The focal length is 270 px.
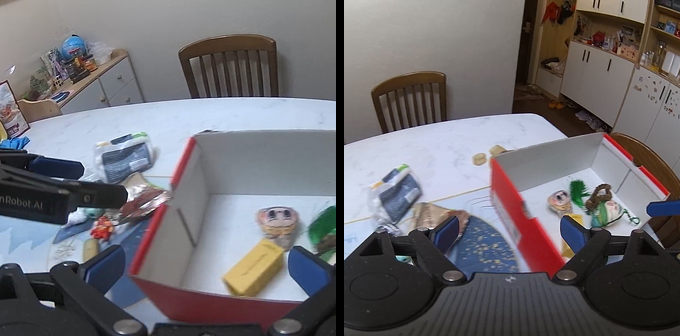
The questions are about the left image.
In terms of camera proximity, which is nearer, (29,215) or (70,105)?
(29,215)

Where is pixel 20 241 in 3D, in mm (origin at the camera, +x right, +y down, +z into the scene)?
(-297, 137, 466)

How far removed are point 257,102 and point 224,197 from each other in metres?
0.304

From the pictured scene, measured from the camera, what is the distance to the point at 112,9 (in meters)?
1.230

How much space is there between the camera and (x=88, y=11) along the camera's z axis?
1272 millimetres

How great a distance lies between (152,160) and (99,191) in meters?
0.338

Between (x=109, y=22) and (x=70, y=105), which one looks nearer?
(x=70, y=105)

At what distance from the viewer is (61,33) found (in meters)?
1.327

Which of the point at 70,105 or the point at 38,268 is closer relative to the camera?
the point at 38,268

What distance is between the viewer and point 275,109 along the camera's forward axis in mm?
554

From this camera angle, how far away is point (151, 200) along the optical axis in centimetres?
41.0

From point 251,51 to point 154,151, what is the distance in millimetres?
843

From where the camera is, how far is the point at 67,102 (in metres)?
1.004

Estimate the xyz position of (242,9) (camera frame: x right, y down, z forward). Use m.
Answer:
(0.306, -0.718, 1.035)

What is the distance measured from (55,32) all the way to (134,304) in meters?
1.473

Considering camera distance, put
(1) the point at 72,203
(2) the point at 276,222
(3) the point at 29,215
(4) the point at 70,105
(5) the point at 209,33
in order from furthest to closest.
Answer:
1. (5) the point at 209,33
2. (4) the point at 70,105
3. (2) the point at 276,222
4. (1) the point at 72,203
5. (3) the point at 29,215

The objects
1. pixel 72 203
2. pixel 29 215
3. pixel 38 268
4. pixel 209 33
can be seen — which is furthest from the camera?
pixel 209 33

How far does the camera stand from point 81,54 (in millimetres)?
1297

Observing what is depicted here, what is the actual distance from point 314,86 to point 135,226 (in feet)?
3.785

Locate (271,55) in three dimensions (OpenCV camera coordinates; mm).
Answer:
(425, -493, 1031)

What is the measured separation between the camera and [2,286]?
0.242 ft

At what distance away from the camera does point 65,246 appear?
418 mm

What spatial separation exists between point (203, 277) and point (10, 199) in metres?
0.241
